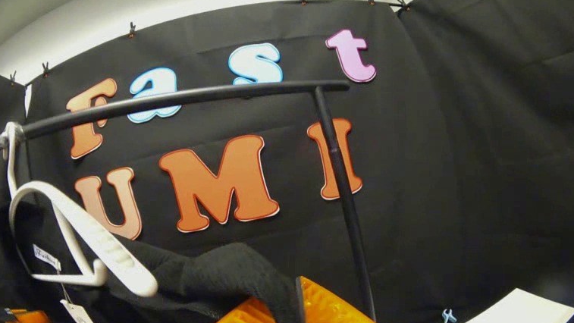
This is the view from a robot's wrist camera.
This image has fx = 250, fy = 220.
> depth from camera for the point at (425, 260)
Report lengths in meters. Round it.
0.89 meters
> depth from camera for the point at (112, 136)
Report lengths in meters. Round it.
0.80 meters
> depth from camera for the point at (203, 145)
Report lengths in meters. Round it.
0.83 meters
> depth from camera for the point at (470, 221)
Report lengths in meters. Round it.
0.90 meters
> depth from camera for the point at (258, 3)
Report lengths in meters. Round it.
1.03 meters
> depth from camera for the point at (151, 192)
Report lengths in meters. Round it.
0.79 meters
